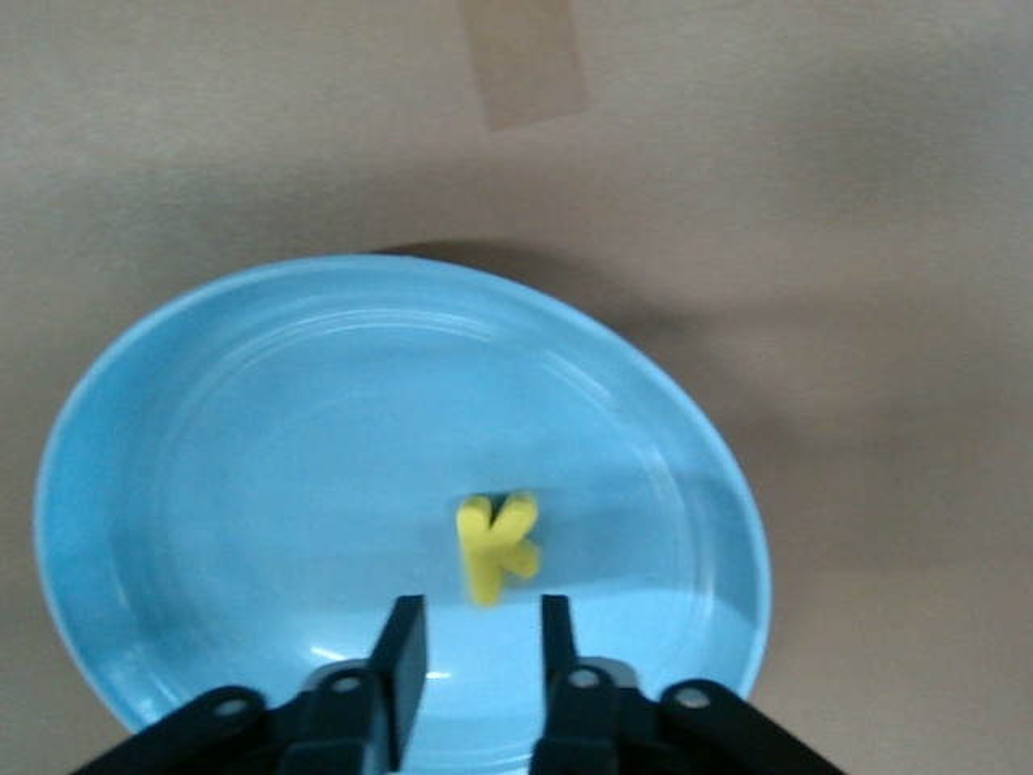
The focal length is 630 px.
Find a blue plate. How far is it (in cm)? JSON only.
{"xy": [244, 486], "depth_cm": 17.7}
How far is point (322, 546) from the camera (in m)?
0.185
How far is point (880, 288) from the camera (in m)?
0.153
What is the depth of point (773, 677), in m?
0.199
